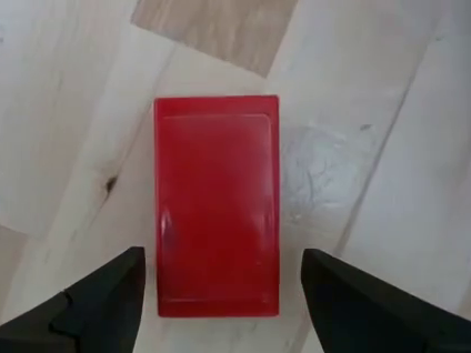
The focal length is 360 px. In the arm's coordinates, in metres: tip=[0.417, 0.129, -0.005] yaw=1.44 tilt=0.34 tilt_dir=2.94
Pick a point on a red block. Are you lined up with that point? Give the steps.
Red block: pixel (217, 205)
Spot straight below the gripper: (225, 263)
Gap right in the image ≈ -0.003 m
Gap up in the image ≈ 0.018 m
Image right, in the arm's axes = (cos(yaw), sin(yaw)) = (cos(1.44), sin(1.44)) = (0.130, 0.991)
Image up, in the arm's axes = (-sin(yaw), cos(yaw)) = (-0.991, 0.130)
Move = gap right × image right + gap up × image up = -0.003 × (0.130, 0.991) + 0.018 × (-0.991, 0.130) = (-0.018, -0.001) m
New position = tip + move = (0.417, 0.129) + (-0.018, -0.001) = (0.399, 0.128) m
Distance to move = √((-0.018)² + (-0.001)²) = 0.018 m
Lined up (within 0.02 m)? 0.018 < 0.02, so yes
